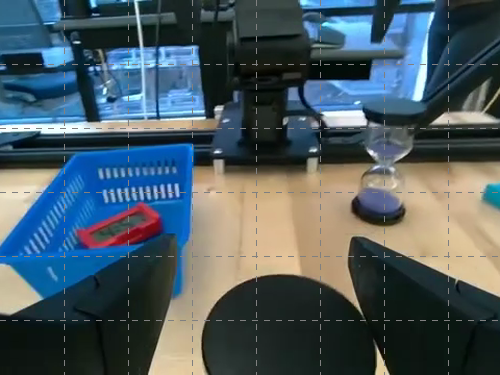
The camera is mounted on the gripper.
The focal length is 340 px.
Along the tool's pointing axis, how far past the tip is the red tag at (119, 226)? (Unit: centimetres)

roughly 16.0 cm

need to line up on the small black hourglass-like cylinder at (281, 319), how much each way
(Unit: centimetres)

right by 0.5 cm, down by 1.2 cm

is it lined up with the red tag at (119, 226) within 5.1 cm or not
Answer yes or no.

no

